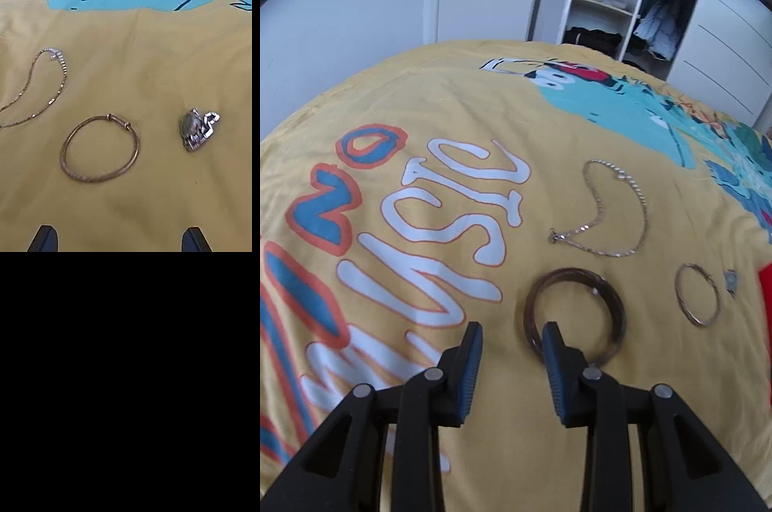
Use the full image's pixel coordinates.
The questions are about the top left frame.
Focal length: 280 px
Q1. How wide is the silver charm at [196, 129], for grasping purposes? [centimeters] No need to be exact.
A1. roughly 3 cm

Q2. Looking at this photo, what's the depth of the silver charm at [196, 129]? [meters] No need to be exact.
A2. roughly 0.22 m

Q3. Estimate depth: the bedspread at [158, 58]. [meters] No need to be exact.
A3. roughly 0.28 m

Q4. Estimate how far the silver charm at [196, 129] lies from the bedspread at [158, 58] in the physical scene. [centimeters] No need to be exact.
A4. roughly 10 cm

